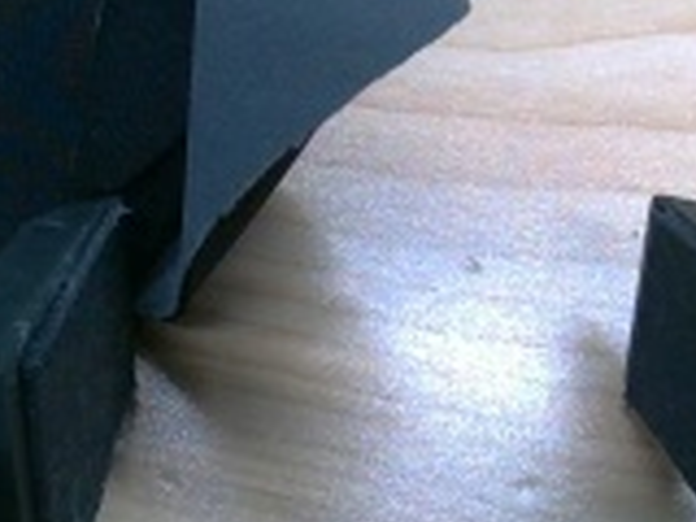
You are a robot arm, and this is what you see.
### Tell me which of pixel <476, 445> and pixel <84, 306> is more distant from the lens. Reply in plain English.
Between pixel <476, 445> and pixel <84, 306>, the one lying at greater depth is pixel <476, 445>.

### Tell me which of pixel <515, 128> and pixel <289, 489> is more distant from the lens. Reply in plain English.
Between pixel <515, 128> and pixel <289, 489>, the one lying at greater depth is pixel <515, 128>.

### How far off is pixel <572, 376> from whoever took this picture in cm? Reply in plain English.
By my estimate, pixel <572, 376> is 11.3 centimeters from the camera.

